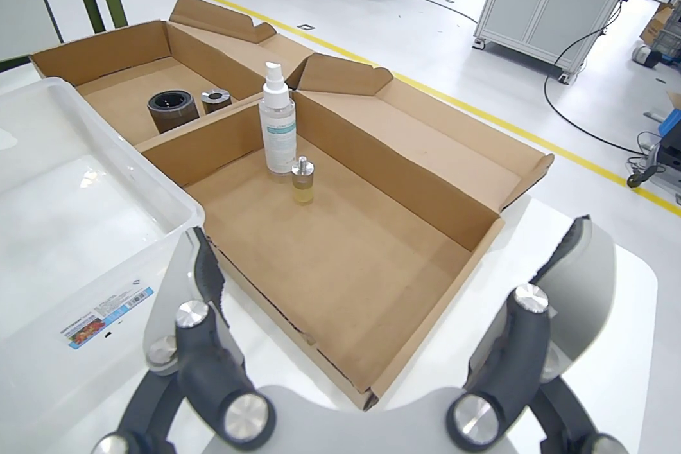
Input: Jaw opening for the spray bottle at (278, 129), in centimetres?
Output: 3.8 cm.
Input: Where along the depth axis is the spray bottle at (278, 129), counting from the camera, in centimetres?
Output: 35.2 cm.
